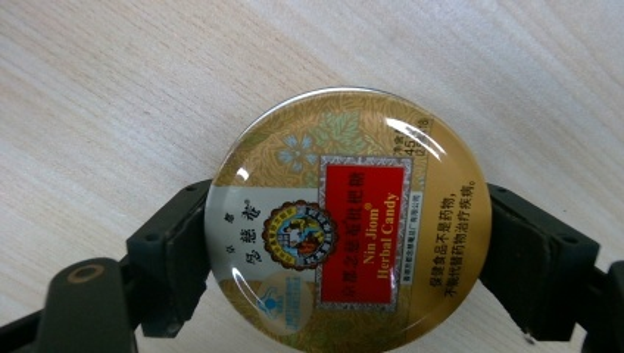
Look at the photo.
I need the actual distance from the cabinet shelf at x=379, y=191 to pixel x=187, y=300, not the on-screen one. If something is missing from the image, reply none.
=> none
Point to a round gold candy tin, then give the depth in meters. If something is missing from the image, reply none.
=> x=346, y=221, 0.066 metres
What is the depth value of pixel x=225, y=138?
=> ~0.095 metres
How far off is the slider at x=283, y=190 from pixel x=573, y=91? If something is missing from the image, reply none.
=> none
